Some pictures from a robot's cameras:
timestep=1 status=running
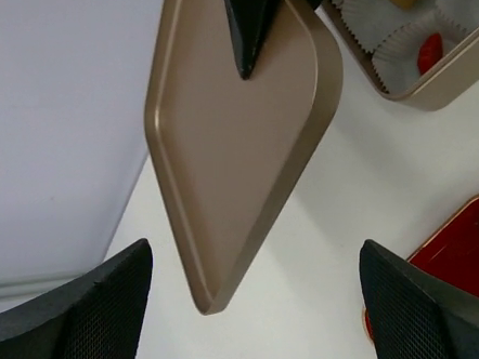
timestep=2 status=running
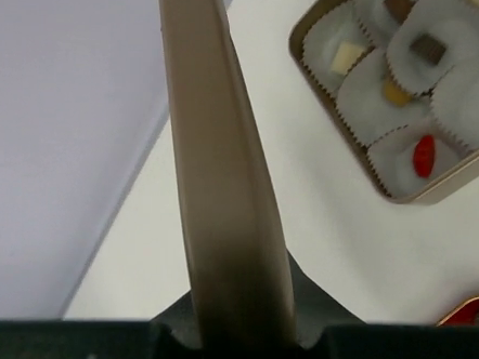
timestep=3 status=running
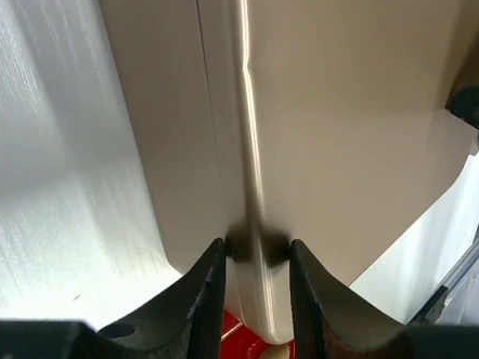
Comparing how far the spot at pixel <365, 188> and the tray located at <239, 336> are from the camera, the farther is the tray located at <239, 336>.
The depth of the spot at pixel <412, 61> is 17 cm.
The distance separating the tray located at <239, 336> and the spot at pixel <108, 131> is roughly 17 cm.
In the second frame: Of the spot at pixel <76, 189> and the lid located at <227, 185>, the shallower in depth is the lid located at <227, 185>.
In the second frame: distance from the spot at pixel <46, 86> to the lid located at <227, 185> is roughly 48 cm
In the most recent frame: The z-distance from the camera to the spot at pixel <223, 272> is 13 cm.
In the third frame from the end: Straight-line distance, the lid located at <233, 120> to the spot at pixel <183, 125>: 9 cm.
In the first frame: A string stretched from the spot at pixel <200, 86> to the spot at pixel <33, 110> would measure 38 cm.
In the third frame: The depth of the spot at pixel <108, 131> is 16 cm.
